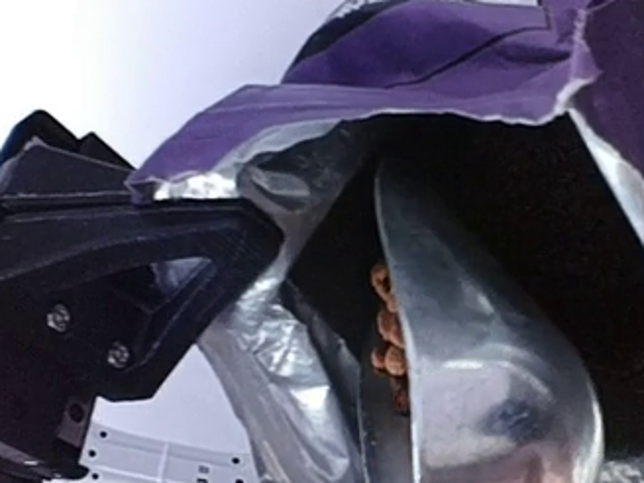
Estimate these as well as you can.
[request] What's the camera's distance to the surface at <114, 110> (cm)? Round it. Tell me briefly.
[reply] I'd estimate 63 centimeters.
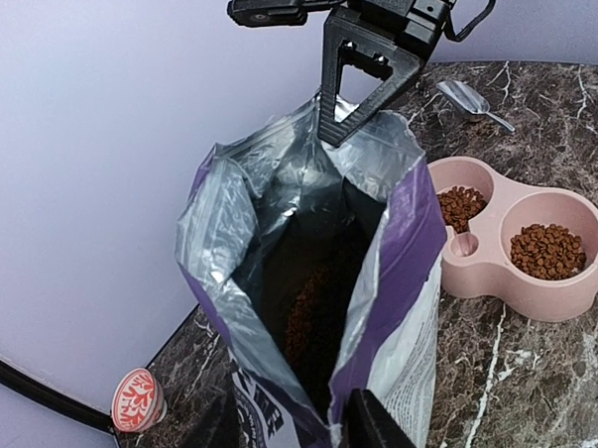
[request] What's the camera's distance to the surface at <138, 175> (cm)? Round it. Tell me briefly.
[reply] I'd estimate 53 centimeters.
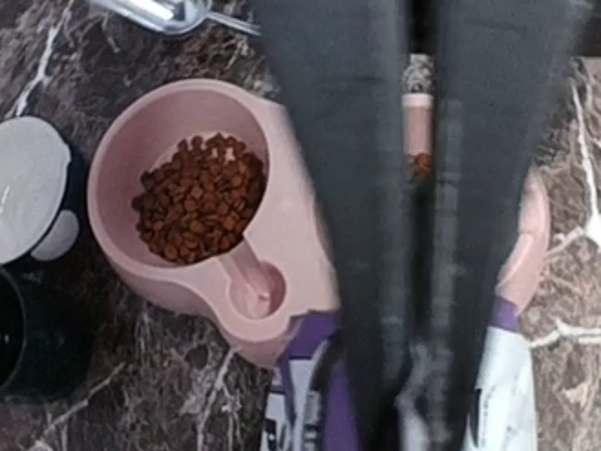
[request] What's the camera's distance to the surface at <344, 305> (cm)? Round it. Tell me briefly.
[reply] I'd estimate 7 centimeters.
